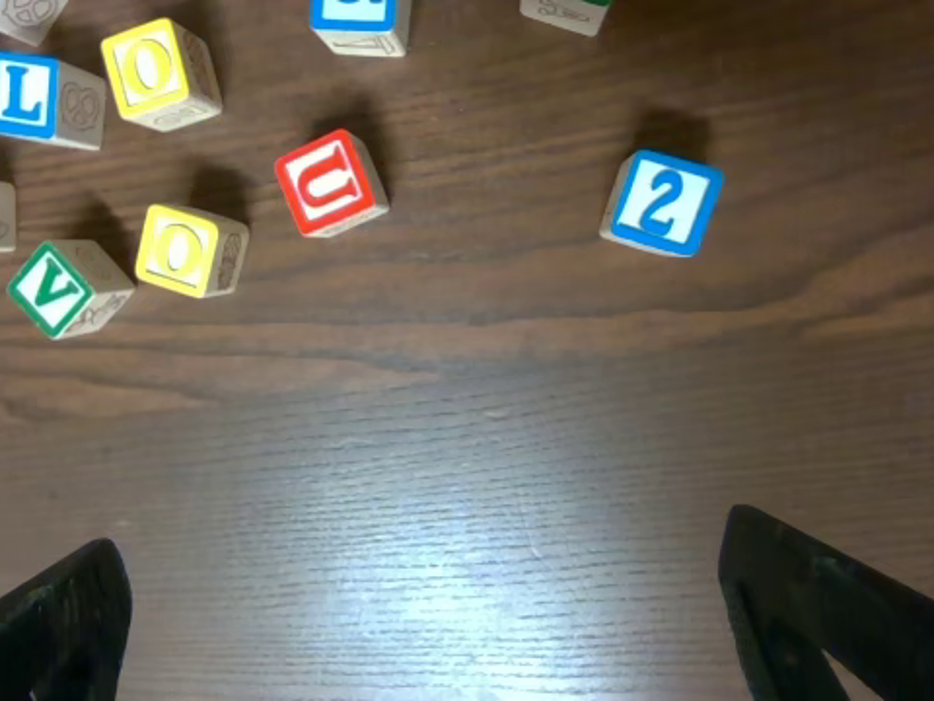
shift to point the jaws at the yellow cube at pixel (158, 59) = 9 centimetres to the left; 7 centimetres up
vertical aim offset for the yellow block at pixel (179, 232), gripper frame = 1 centimetre up
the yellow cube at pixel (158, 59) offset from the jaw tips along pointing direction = 18 centimetres
